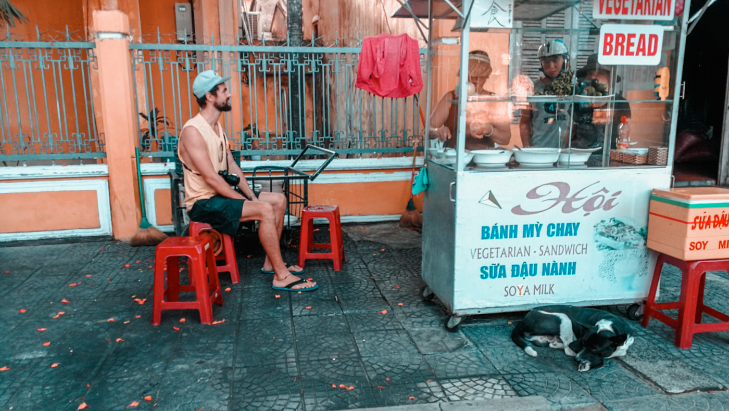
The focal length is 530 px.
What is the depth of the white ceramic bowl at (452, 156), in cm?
385.5
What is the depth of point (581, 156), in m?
3.81
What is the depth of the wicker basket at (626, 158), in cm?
380.7
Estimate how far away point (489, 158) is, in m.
3.67
